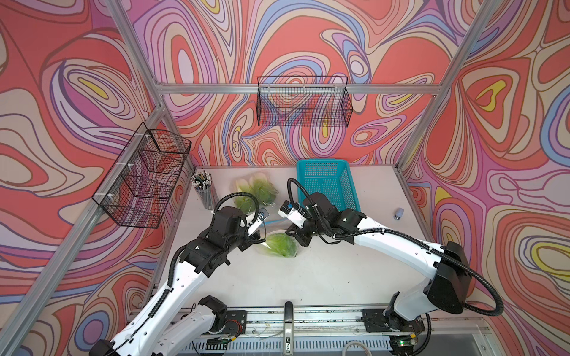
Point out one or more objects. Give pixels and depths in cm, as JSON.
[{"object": "black silver centre bracket", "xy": [288, 319], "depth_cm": 70.9}, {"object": "metal pen holder cup", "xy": [201, 180], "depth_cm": 95.5}]
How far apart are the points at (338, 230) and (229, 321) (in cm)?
51.3
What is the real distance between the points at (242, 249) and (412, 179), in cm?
97.9
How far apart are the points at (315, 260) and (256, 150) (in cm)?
64.4
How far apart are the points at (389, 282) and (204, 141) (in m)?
1.060
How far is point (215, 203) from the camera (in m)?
1.030
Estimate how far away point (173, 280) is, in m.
0.454
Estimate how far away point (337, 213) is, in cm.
61.2
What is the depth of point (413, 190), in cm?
115.8
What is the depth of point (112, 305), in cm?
69.1
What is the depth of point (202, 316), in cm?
60.4
